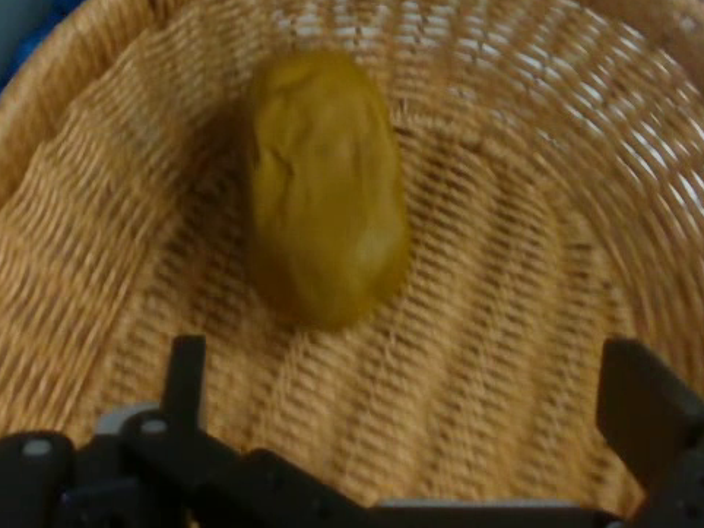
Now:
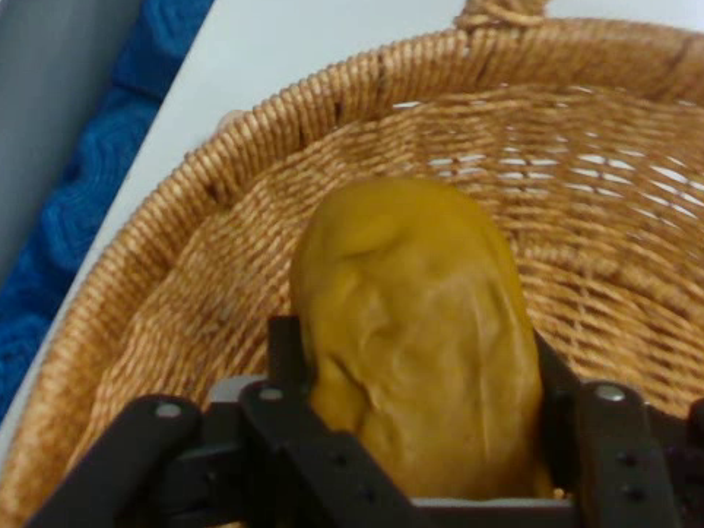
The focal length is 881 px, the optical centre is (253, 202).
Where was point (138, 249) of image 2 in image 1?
[84, 32]
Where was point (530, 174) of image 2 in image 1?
[418, 50]
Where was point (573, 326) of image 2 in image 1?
[439, 183]
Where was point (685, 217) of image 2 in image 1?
[539, 100]
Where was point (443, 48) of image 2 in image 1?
out of view
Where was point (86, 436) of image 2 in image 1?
[17, 194]
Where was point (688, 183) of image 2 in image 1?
[543, 69]
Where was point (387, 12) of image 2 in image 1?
out of view
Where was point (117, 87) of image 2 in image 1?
[57, 13]
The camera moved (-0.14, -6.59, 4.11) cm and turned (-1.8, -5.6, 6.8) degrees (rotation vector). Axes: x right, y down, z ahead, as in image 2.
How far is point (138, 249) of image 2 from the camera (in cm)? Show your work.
Match in image 1: (84, 32)
Lens distortion: small
Without the rotation = (84, 32) rotated by (1.8, 5.6, -6.8) degrees = (151, 22)
Shift in y = 22 - 249 = -227 px
Pixels from centre = 22 - 202 = -180 px
Depth = (focal length × move down - pixels from centre × move ahead) / shift = (881 × (-6.59) - (-180) × 4.11) / (-227) = (-5805.79 - (-739.8)) / (-227) = -5065.99 / (-227) = 22.3 cm
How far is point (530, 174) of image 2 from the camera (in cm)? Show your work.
Match in image 1: (418, 50)
Lens distortion: small
Without the rotation = (418, 50) rotated by (1.8, 5.6, -6.8) degrees = (489, -7)
Shift in y = -7 - 174 = -181 px
Pixels from centre = -7 - 202 = -209 px
Depth = (focal length × move down - pixels from centre × move ahead) / shift = (881 × (-6.59) - (-209) × 4.11) / (-181) = (-5805.79 - (-858.99)) / (-181) = -4946.8 / (-181) = 27.3 cm
